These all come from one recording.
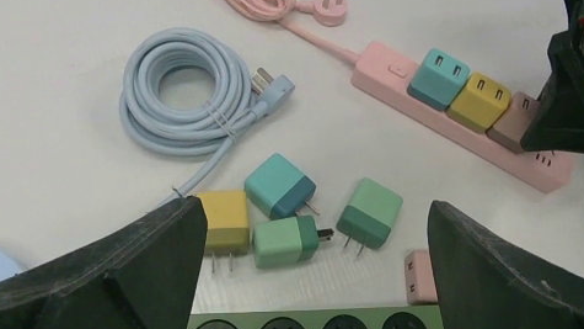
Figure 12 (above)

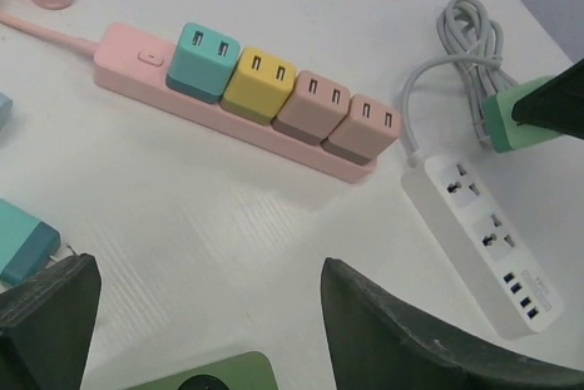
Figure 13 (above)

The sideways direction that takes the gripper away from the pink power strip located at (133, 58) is right.
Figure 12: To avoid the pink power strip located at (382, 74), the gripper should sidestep left.
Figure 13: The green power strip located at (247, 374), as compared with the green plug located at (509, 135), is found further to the left in the image.
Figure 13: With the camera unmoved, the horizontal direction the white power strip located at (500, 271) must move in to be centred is left.
